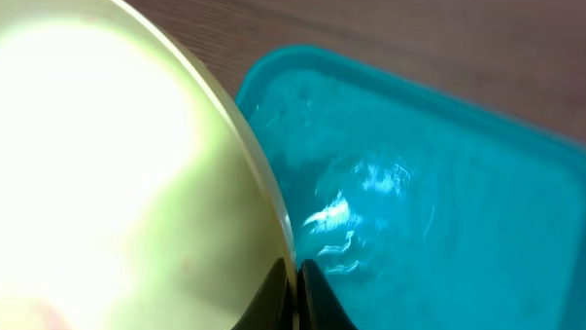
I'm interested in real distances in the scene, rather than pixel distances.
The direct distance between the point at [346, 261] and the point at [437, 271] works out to 69 millimeters.
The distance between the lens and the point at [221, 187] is 101 millimeters.
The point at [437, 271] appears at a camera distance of 239 millimeters.
